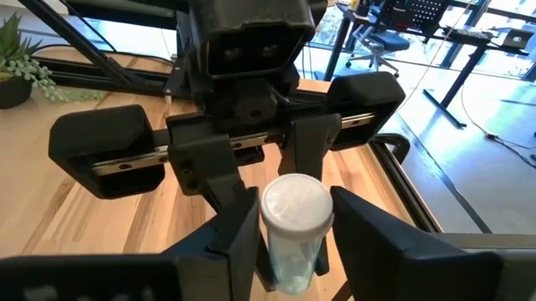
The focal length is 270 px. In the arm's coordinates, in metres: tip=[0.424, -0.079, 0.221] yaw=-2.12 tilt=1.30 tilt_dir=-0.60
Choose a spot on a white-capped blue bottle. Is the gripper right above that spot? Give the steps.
White-capped blue bottle: pixel (296, 201)
Spot straight below the gripper: (300, 197)
Offset right in the picture ~ -0.004 m
Offset up in the picture ~ -0.009 m
Picture right, in the arm's axes = (cos(yaw), sin(yaw)) = (cos(-2.12), sin(-2.12)) = (-0.522, -0.853)
Picture up, in the arm's axes = (-sin(yaw), cos(yaw)) = (0.853, -0.522)
Move = offset right * picture right + offset up * picture up = -0.004 * (-0.522, -0.853) + (-0.009) * (0.853, -0.522) = (-0.006, 0.008) m
Goal = tip + move = (0.424, -0.079) + (-0.006, 0.008) = (0.418, -0.071) m
Distance to move = sqrt((-0.006)**2 + 0.008**2) = 0.010 m
Lined up (within 0.02 m)? 0.010 < 0.02, so yes
